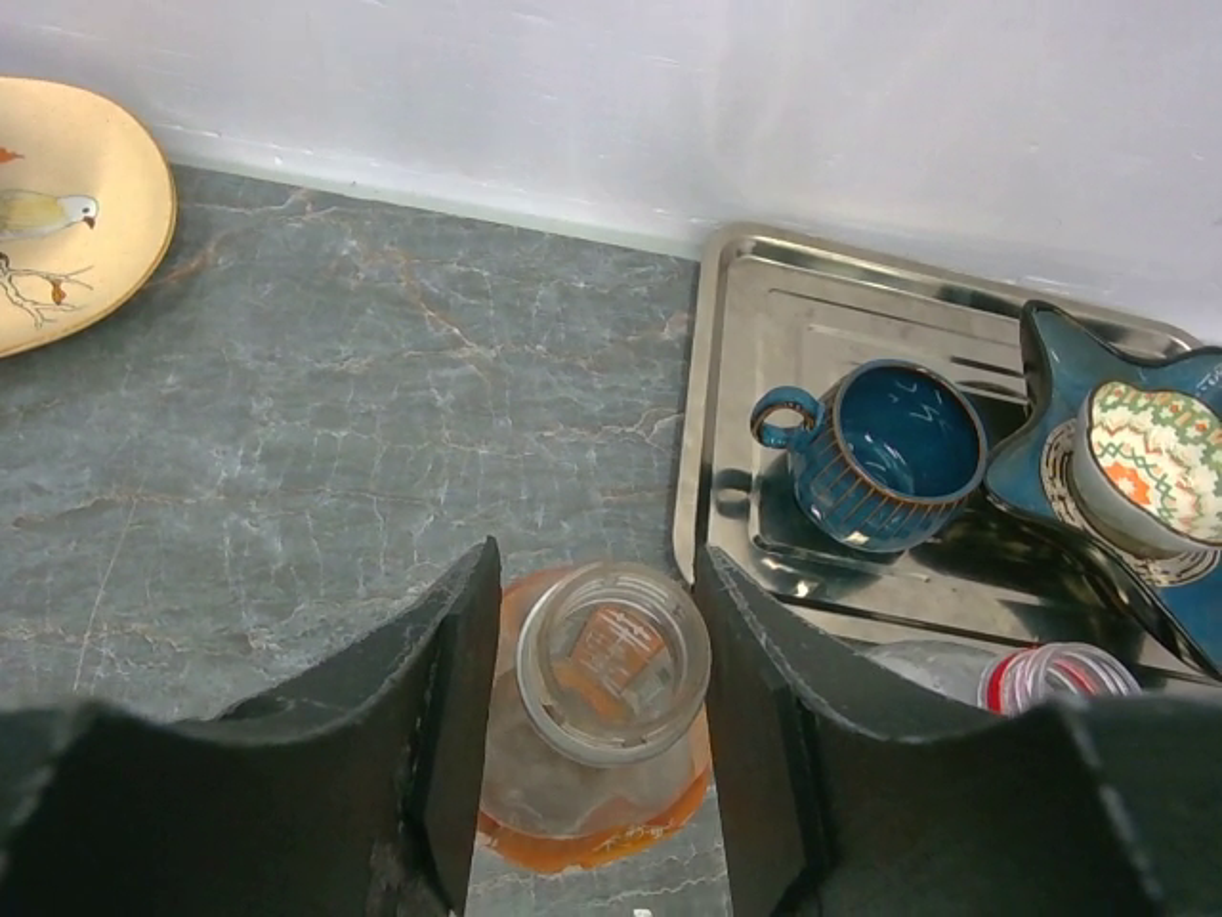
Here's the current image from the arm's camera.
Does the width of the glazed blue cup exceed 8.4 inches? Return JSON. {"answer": false}
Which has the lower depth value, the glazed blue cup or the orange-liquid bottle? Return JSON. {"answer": "orange-liquid bottle"}
